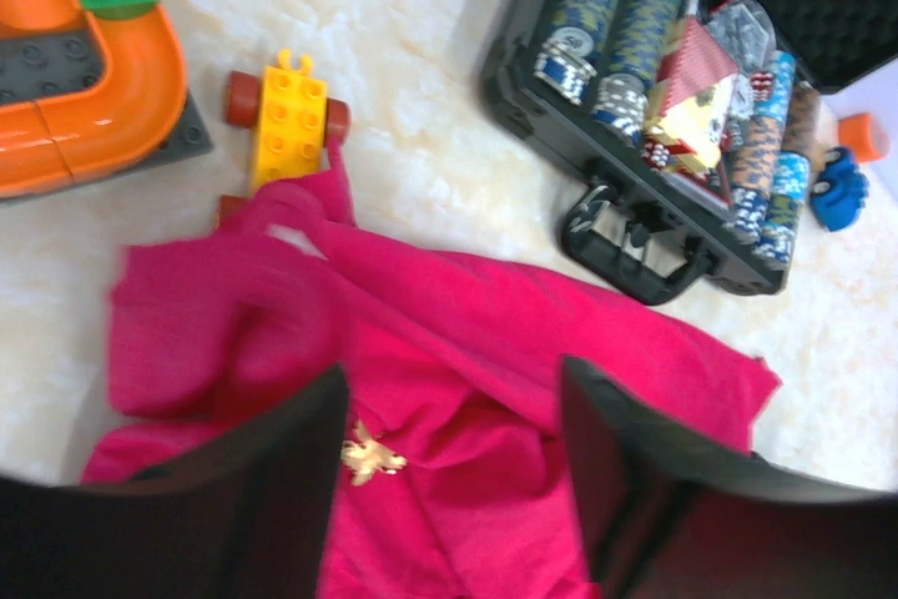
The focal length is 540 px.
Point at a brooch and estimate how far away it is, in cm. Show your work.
Position in the image: (369, 458)
Edge pixels: (352, 477), (379, 445)
Span in the image = √((379 - 352)² + (477 - 445)²) = 42 px
True span ≈ 2.3 cm
Distance = focal length × true span / span in the image = 540 × 2.3 / 42 = 29.6 cm
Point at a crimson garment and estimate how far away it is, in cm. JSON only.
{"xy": [509, 325], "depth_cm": 34.0}
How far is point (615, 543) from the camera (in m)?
0.100
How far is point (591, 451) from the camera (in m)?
0.117
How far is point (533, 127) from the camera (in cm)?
35.8
